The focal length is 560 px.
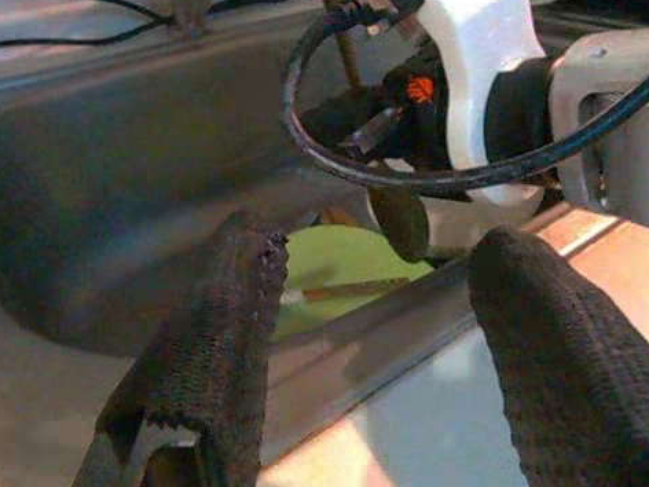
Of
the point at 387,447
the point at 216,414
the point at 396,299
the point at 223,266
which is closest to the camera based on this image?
the point at 216,414

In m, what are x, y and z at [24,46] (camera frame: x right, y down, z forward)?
(-0.253, -0.166, 0.457)

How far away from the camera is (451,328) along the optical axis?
8.00 inches

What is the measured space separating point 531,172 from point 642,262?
117 mm

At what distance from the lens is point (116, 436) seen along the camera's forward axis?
0.201ft

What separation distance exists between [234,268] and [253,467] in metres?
0.028

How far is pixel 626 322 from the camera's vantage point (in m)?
0.071

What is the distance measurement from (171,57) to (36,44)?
11.2 centimetres

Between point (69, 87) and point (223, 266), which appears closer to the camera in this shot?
point (223, 266)

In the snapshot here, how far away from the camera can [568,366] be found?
68 millimetres

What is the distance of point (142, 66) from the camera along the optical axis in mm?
461

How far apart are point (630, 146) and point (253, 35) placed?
0.415m

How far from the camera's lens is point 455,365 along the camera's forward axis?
0.194 meters

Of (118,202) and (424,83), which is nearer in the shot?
(424,83)

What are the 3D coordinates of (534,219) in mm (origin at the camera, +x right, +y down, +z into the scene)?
(91, -10, 239)

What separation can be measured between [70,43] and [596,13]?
1.544ft

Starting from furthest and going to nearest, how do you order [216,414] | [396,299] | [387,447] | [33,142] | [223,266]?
[33,142]
[396,299]
[387,447]
[223,266]
[216,414]

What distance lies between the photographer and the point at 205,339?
0.069 meters

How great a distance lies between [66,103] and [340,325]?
1.109ft

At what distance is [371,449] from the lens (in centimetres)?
17.0

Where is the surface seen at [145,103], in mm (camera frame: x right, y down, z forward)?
(-156, -120, 474)

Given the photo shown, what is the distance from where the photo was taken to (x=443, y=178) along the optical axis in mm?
155

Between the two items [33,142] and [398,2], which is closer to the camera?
[398,2]
